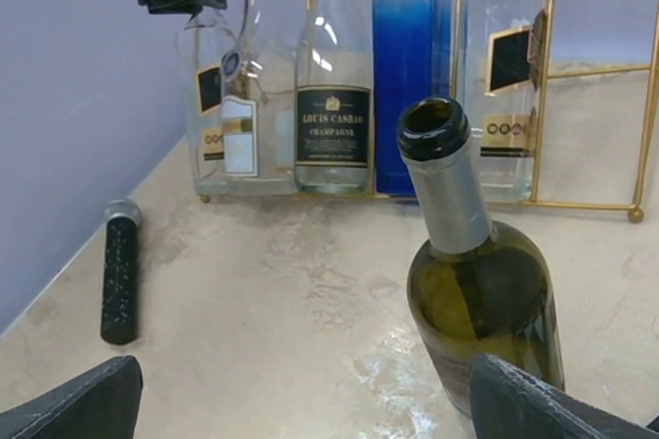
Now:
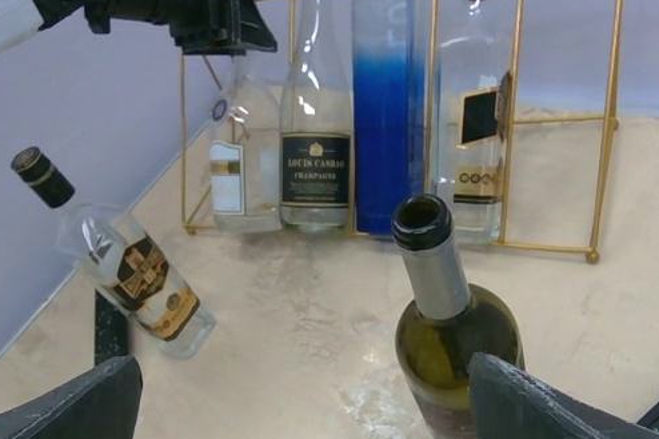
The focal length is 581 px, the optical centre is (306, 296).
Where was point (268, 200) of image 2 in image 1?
[284, 164]
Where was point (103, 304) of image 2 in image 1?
[112, 273]
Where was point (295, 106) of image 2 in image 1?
[312, 57]
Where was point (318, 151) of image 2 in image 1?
[334, 105]
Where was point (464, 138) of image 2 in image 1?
[493, 84]
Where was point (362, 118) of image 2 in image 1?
[382, 68]
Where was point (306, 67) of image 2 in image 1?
[322, 15]
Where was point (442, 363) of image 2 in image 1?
[459, 309]
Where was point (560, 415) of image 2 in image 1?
on the gripper
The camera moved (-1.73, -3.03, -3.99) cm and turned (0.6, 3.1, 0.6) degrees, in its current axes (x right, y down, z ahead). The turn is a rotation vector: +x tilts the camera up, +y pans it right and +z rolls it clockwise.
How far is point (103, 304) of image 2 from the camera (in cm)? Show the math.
Match in image 1: (112, 273)
Lens distortion: small
Without the rotation = (112, 273) rotated by (-0.6, -3.1, -0.6) degrees = (76, 281)
Shift in x = 76 - 103 = -27 px
Pixels from centre = 76 - 306 = -230 px
Depth = (focal length × move right - pixels from centre × move ahead) / shift = (581 × (-1.73) - (-230) × (-3.99)) / (-27) = (-1005.13 - 917.7) / (-27) = -1922.83 / (-27) = 71.2 cm
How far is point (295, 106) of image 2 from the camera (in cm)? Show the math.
Match in image 1: (312, 57)
Lens distortion: small
Without the rotation = (312, 57) rotated by (-0.6, -3.1, -0.6) degrees = (278, 64)
Shift in y = 64 - 106 = -42 px
Pixels from centre = 64 - 296 = -232 px
Depth = (focal length × move down - pixels from centre × move ahead) / shift = (581 × (-3.03) - (-232) × (-3.99)) / (-42) = (-1760.43 - 925.68) / (-42) = -2686.11 / (-42) = 64.0 cm
